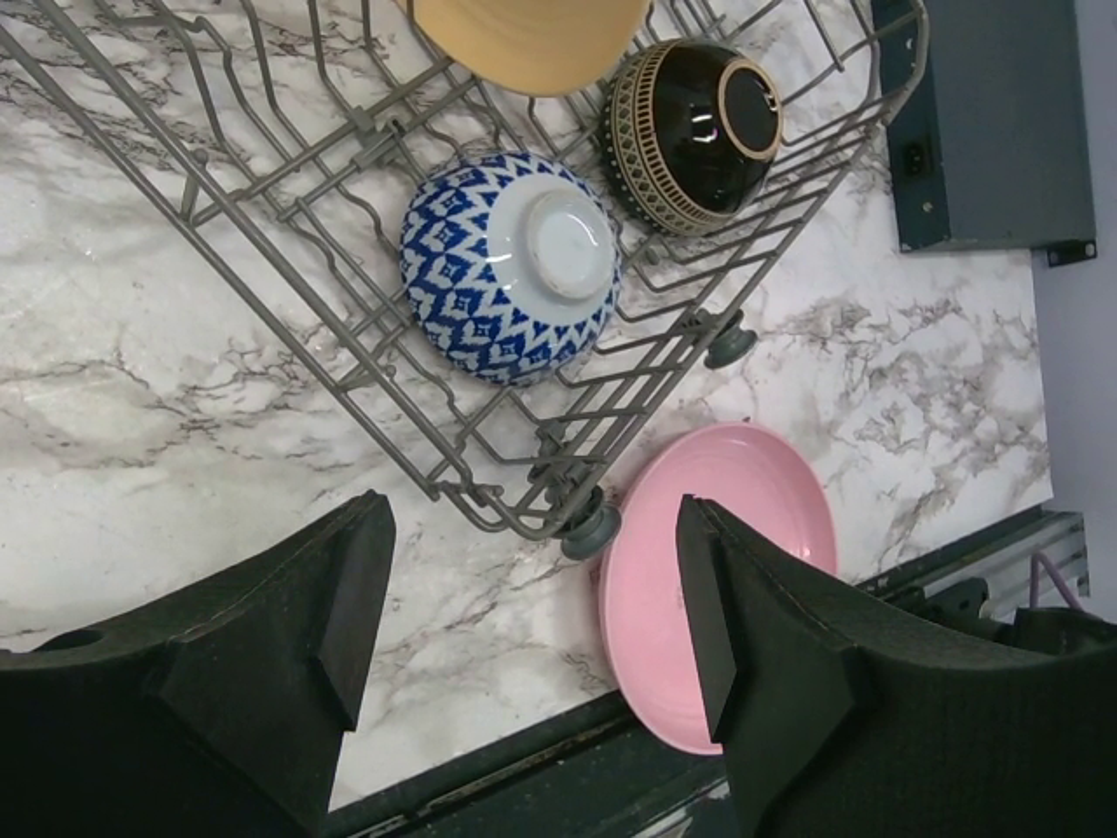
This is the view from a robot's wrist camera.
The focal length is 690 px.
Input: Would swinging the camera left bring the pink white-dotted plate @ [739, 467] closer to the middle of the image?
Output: no
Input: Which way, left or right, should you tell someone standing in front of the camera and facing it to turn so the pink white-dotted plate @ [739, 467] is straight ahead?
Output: left
